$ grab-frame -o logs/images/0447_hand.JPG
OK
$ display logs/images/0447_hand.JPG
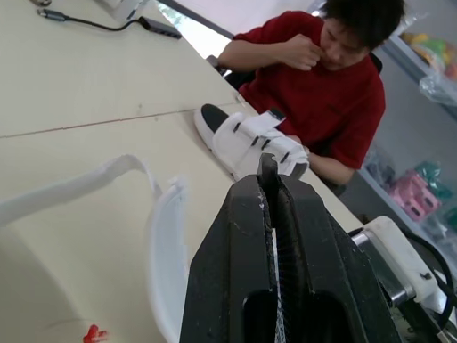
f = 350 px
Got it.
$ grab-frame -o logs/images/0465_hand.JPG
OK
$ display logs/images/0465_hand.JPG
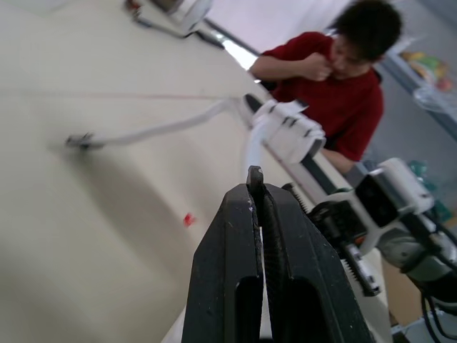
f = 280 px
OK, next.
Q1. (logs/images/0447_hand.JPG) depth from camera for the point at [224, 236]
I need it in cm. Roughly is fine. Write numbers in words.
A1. Seven centimetres.

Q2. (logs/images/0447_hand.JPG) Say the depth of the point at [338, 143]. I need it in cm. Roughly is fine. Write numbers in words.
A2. One hundred seven centimetres.

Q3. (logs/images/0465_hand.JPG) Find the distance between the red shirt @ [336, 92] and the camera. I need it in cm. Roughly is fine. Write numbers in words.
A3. One hundred centimetres.

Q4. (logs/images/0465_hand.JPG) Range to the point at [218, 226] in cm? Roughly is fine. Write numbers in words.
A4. Seven centimetres.

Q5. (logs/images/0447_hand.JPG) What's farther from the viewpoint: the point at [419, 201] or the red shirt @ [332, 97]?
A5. The point at [419, 201].

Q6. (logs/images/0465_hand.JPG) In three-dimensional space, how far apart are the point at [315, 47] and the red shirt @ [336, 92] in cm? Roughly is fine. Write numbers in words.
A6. Eighteen centimetres.

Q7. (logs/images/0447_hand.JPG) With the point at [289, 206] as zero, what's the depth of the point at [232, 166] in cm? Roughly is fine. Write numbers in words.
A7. Thirty-four centimetres.

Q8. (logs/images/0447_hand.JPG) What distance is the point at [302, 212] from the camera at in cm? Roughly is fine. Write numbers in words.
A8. Seven centimetres.

